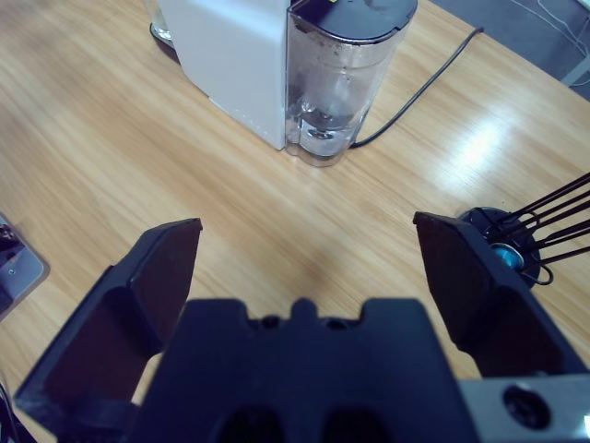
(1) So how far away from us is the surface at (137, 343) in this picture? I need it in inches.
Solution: The surface at (137, 343) is at a depth of 3.2 in.
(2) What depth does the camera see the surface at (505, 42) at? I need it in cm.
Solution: In camera coordinates, the surface at (505, 42) has a depth of 161.7 cm.
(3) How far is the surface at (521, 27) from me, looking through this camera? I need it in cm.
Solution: Along the camera's viewing axis, the surface at (521, 27) is 169.4 cm out.
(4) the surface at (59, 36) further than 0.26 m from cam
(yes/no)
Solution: yes
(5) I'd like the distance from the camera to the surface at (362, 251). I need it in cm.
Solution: From the viewpoint of this photo, the surface at (362, 251) is 31.7 cm away.
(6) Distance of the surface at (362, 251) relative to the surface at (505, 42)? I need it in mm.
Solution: Going straight from the surface at (505, 42) to the surface at (362, 251) covers 2107 mm.
